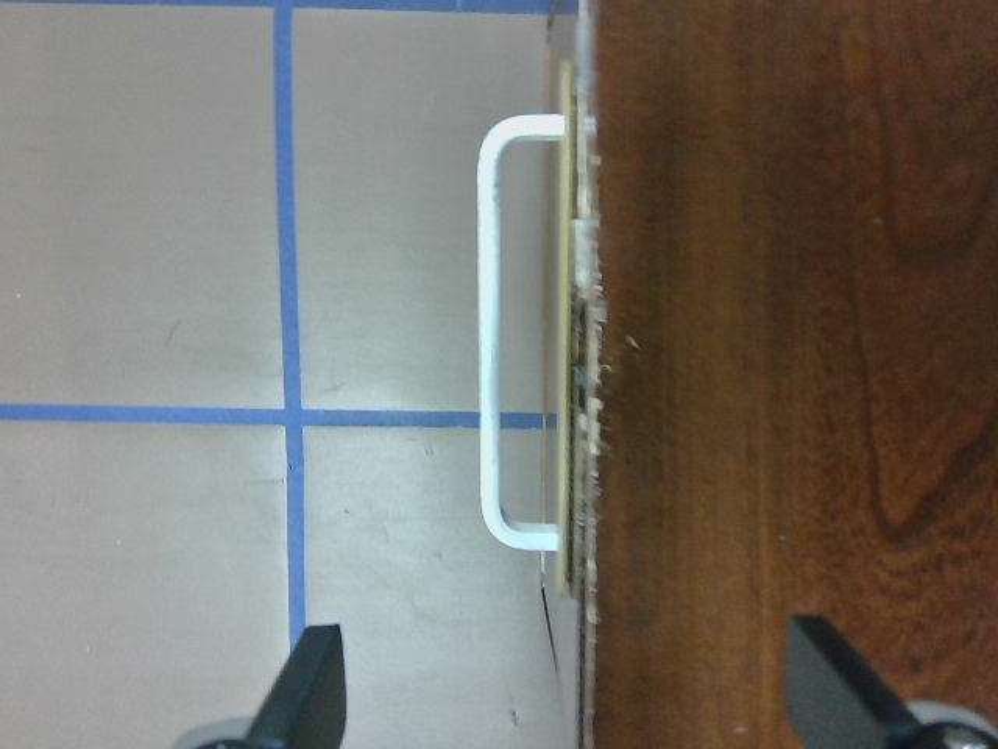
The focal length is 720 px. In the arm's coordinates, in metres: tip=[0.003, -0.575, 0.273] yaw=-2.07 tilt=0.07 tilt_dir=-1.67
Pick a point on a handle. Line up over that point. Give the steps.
Handle: at (532, 537)
Spot straight below the gripper: (496, 434)
Offset right in the image ≈ 0.010 m
Offset up in the image ≈ -0.030 m
Image right, in the arm's axes = (cos(yaw), sin(yaw)) = (cos(-2.07), sin(-2.07)) = (-0.479, -0.878)
Image up, in the arm's axes = (-sin(yaw), cos(yaw)) = (0.878, -0.479)
Move = offset right · image right + offset up · image up = 0.010 · (-0.479, -0.878) + (-0.030) · (0.878, -0.479) = (-0.031, 0.006) m
Target = tip + move = (0.003, -0.575) + (-0.031, 0.006) = (-0.028, -0.569) m
Distance to move = √((-0.031)² + 0.006²) = 0.032 m
Lined up already (within 0.02 m)? 0.032 ≥ 0.02, so no
